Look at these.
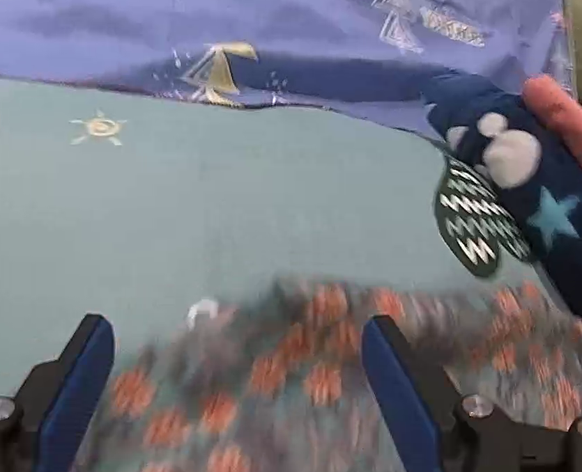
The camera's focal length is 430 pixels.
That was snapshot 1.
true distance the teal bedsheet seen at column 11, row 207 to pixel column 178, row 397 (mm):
155
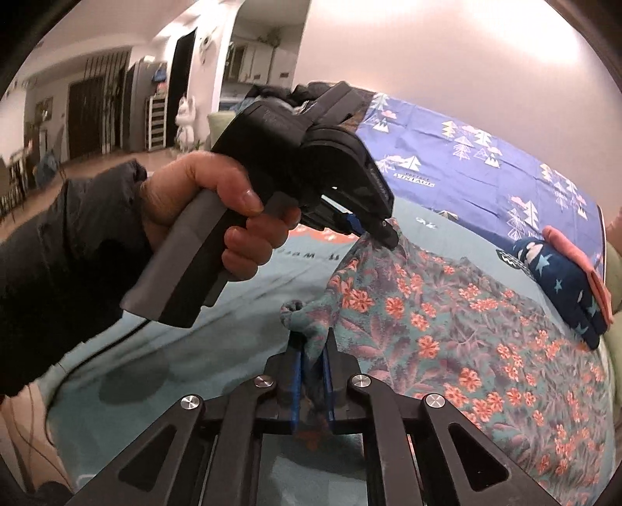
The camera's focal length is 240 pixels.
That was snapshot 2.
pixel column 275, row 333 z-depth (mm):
181
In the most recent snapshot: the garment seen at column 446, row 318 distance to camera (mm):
190
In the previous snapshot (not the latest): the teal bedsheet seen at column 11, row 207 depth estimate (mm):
219
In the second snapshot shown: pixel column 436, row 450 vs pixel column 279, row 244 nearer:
pixel column 436, row 450
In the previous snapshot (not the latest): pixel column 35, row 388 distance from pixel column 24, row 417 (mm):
11
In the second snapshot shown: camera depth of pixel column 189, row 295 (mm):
104
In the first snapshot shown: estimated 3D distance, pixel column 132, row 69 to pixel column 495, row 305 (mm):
370
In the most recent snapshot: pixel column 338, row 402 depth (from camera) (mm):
71
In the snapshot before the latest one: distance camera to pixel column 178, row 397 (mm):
171
